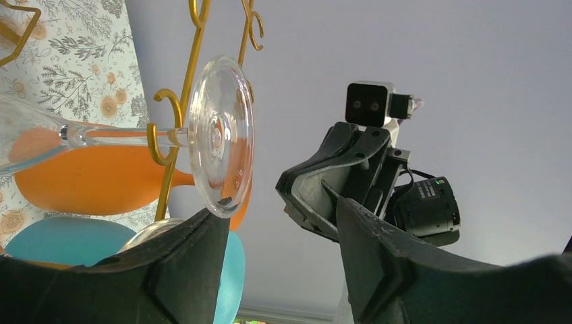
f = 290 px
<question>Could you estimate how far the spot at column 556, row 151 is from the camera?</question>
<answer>about 56.3 centimeters</answer>
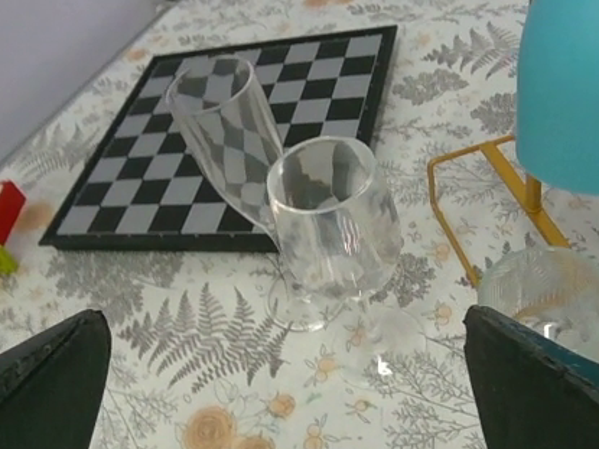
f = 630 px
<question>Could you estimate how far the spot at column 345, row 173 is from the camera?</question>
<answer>about 33.4 centimeters</answer>
